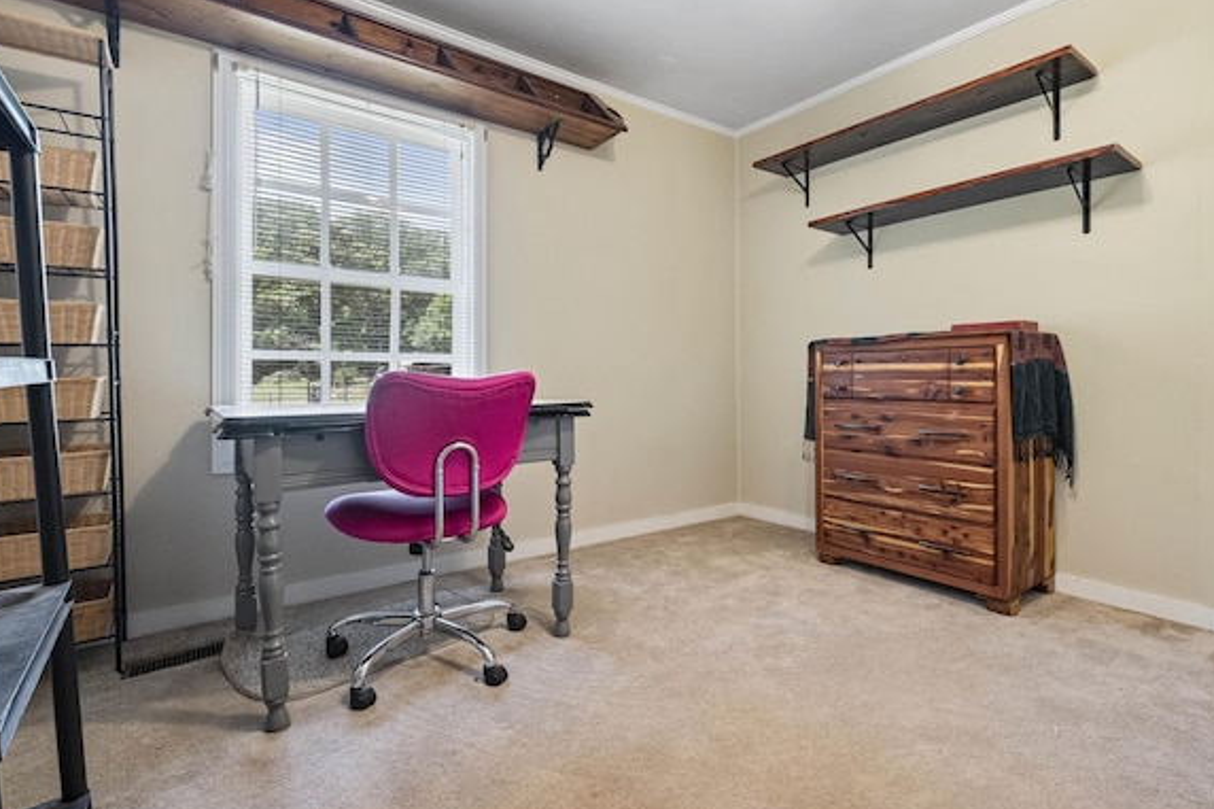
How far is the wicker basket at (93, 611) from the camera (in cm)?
195.4
